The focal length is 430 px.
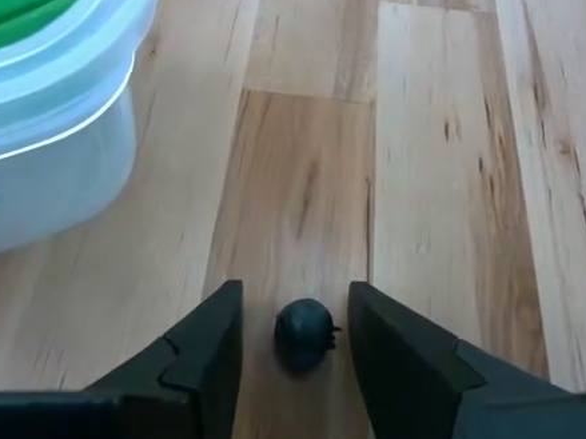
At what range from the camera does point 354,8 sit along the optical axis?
0.15 meters

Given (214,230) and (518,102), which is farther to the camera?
(518,102)

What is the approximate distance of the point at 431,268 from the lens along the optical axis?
0.12 meters

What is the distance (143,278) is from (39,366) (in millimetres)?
31

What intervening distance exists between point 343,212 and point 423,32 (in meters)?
0.08

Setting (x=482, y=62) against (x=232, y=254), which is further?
(x=482, y=62)

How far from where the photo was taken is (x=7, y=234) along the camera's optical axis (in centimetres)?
9.9

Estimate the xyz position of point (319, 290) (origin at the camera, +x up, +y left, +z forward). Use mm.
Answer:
(-18, -7, 111)

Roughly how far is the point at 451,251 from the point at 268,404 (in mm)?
63

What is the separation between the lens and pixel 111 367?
98mm

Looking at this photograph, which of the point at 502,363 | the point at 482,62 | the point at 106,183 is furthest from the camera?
the point at 482,62

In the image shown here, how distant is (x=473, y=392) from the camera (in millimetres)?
58

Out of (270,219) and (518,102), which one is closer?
(270,219)

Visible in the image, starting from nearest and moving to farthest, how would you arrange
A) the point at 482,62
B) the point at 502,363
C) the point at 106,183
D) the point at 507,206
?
the point at 502,363 → the point at 106,183 → the point at 507,206 → the point at 482,62

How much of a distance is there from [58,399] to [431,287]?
99 millimetres

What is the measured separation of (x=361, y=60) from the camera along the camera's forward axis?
0.14 metres

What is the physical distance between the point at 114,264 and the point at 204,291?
0.081ft

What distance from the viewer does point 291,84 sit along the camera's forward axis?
0.14 metres

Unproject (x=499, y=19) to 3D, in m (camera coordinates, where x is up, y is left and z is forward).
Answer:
(0.070, -0.073, 0.158)

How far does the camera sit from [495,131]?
0.451ft

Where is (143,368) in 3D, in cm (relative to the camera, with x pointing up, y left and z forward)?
(-2.2, 2.2, 6.1)

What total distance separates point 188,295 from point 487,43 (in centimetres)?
13.0

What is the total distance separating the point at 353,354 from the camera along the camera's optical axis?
3.95 inches
